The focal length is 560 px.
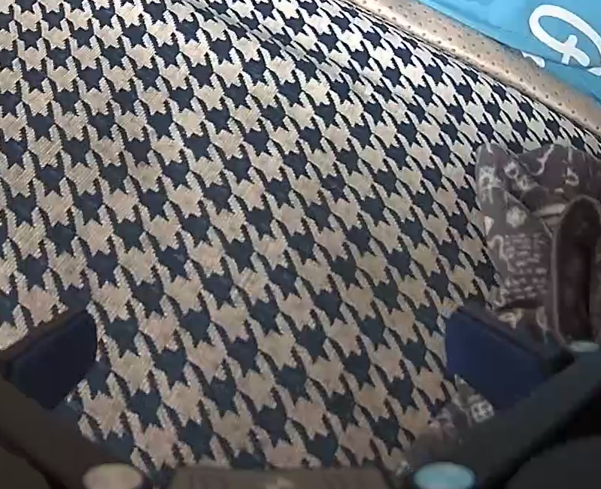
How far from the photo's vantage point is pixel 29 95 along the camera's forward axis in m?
0.261

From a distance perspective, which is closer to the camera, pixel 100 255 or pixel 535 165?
pixel 100 255

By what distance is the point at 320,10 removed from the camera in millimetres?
362

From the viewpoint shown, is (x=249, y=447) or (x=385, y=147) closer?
(x=249, y=447)

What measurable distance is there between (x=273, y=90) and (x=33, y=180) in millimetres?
146

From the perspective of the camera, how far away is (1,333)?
0.655 feet

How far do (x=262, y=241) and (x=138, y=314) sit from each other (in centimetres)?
7.1

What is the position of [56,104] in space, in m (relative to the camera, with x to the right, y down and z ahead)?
(-0.127, -0.070, 0.264)

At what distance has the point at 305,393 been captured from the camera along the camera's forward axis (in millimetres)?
233

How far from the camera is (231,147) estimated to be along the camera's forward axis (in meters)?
0.289

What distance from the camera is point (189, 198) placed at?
0.872ft

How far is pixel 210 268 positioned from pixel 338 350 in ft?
0.224

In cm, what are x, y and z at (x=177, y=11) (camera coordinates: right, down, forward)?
(-7.5, -14.1, 31.4)

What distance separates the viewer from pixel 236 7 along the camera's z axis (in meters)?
0.346

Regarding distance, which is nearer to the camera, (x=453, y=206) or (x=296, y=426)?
(x=296, y=426)

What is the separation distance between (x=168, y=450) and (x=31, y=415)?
0.463ft

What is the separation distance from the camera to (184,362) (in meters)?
0.223
